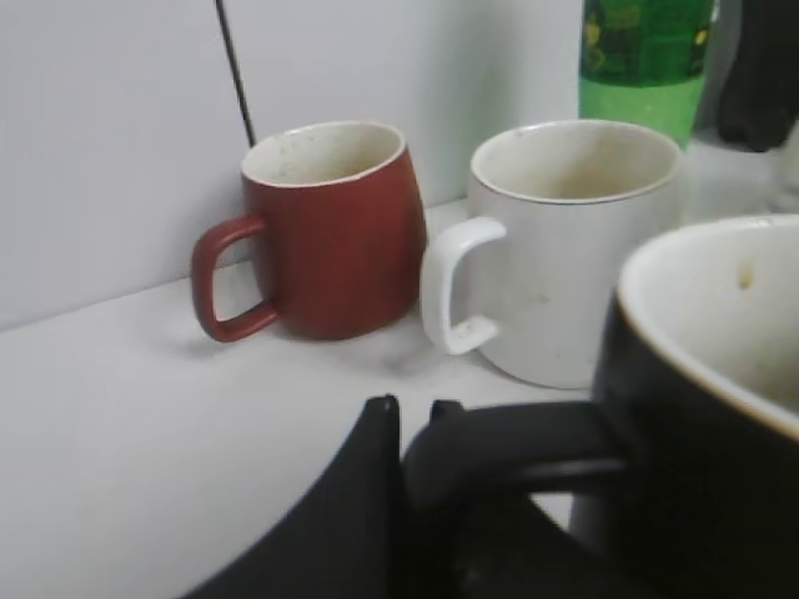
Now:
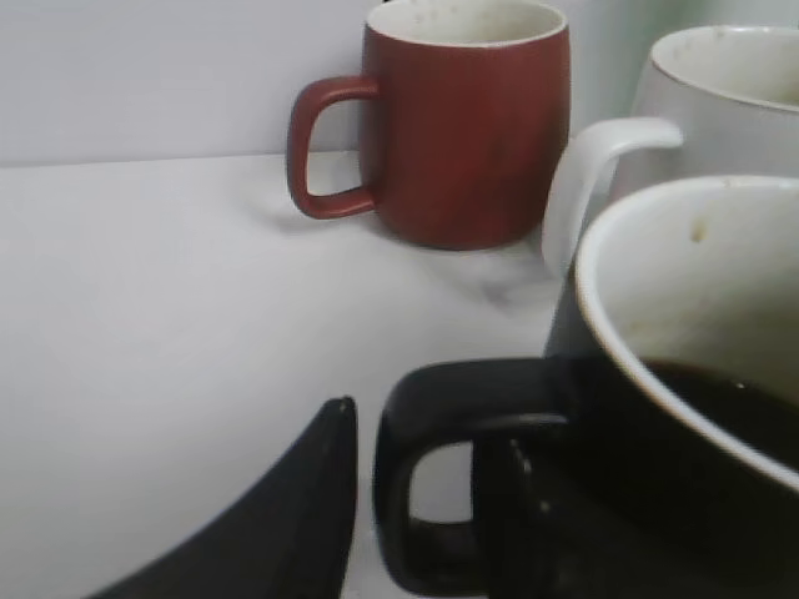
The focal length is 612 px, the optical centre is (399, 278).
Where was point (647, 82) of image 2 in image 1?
[473, 190]
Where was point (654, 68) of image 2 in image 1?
[477, 180]
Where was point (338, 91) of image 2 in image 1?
[233, 234]
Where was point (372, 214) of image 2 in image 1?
[277, 323]
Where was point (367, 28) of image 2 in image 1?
[243, 174]
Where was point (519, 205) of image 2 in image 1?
[400, 290]
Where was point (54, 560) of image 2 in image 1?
out of view
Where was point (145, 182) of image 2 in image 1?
[52, 337]
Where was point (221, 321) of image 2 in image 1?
[166, 454]
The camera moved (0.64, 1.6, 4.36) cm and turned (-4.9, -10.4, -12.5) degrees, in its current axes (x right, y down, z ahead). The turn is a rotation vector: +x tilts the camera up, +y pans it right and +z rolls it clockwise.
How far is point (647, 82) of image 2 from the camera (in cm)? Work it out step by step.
Same point in image 1: (473, 190)
Lens distortion: small
With the camera's turn undone = (473, 190) rotated by (4.9, 10.4, 12.5) degrees = (615, 163)
Shift in y = 163 - 82 = 81 px
Pixels from centre = 163 - 278 = -115 px
Depth = (focal length · move down - pixels from centre · move ahead) / shift = (612 · 1.6 - (-115) · 4.36) / 81 = (979.2 - (-501.4)) / 81 = 1480.6 / 81 = 18.3 cm
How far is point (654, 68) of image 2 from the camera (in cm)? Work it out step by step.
Same point in image 1: (477, 180)
Lens distortion: small
With the camera's turn undone = (477, 180) rotated by (4.9, 10.4, 12.5) degrees = (622, 153)
Shift in y = 153 - 68 = 85 px
Pixels from centre = 153 - 278 = -125 px
Depth = (focal length · move down - pixels from centre · move ahead) / shift = (612 · 1.6 - (-125) · 4.36) / 85 = (979.2 - (-545)) / 85 = 1524.2 / 85 = 17.9 cm
